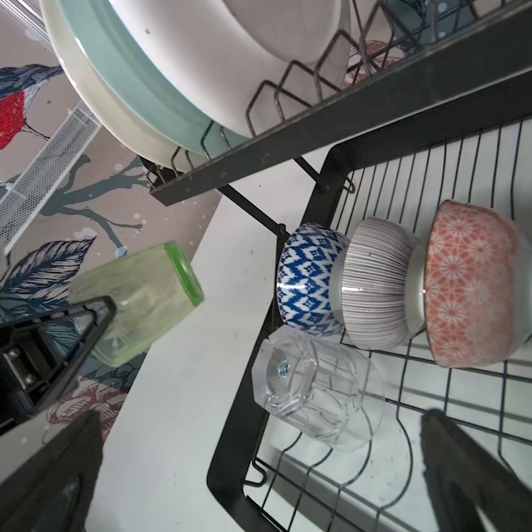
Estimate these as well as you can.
Question: On which side should I place a label so it stays clear of the green tumbler, left or right?
Answer: right

Question: If this photo were rotated 90 degrees counterclockwise, would the green tumbler end up nearer the top or bottom?
Answer: bottom

